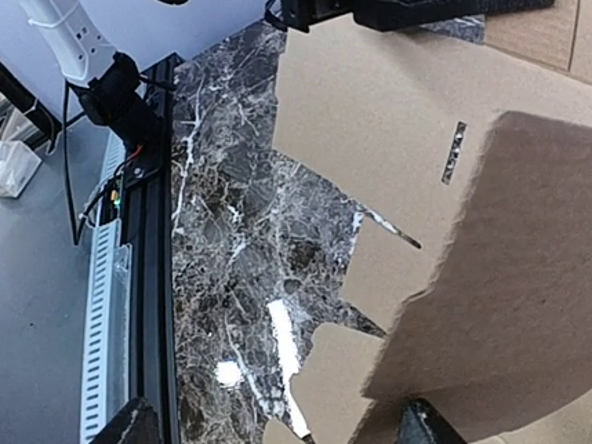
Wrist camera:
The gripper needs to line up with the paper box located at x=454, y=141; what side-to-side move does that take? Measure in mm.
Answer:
Right by 79 millimetres
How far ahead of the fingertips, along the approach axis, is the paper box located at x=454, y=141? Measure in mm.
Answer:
129 millimetres
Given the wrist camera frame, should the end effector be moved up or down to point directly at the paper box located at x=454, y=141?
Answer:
Up
